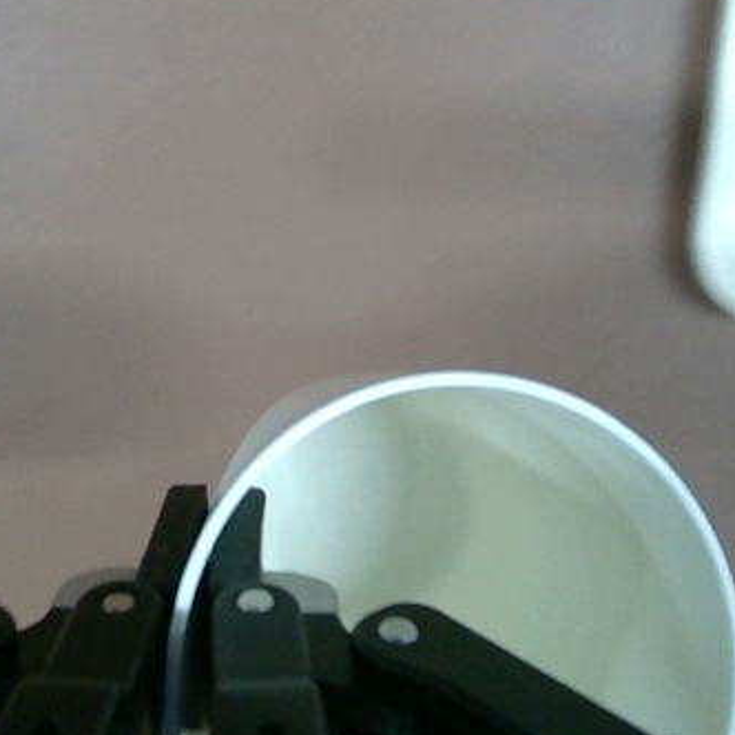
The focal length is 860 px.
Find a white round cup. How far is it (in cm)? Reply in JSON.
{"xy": [490, 499], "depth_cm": 18.9}
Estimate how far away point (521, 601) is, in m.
0.181
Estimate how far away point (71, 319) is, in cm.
32.5
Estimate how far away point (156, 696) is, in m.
0.114
